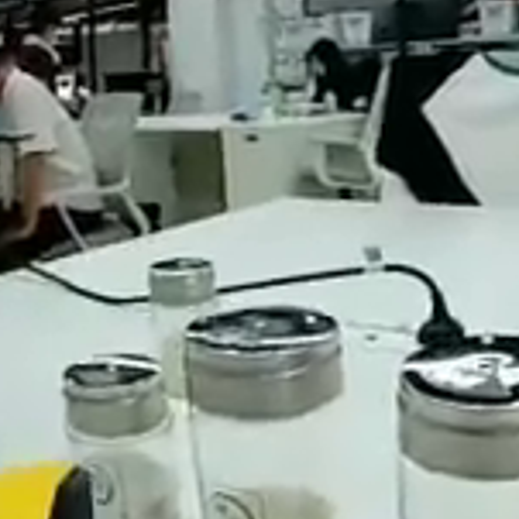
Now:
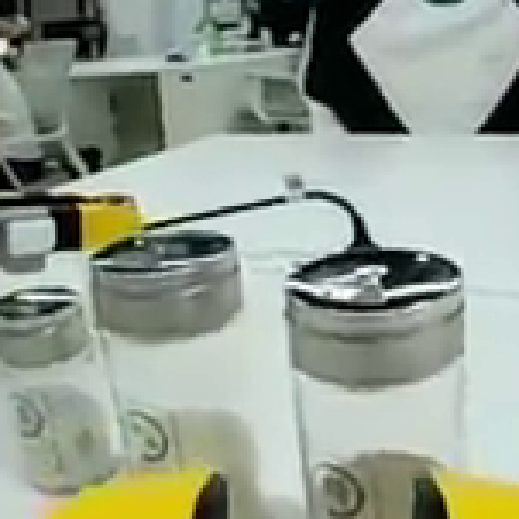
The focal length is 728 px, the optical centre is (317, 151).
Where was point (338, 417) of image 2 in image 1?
[442, 506]
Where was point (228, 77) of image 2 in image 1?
[292, 139]
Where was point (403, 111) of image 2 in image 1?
[474, 182]
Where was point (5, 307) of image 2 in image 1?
[82, 373]
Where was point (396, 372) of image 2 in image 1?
[511, 466]
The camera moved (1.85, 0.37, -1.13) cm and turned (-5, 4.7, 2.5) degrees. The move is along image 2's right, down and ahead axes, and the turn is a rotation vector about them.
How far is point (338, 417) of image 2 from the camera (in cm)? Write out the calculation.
Same point in image 1: (442, 506)
Lens distortion: too large to triangulate
Estimated depth ≈ 19.9 cm
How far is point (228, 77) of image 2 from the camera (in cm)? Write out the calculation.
Same point in image 1: (292, 139)
Lens distortion: small
Corrected for the turn = (292, 139) rotated by (5, -4.7, -2.5) degrees = (230, 77)
Shift in x = 230 - 228 = 2 px, too small to triangulate
Estimated depth ≈ 373.3 cm
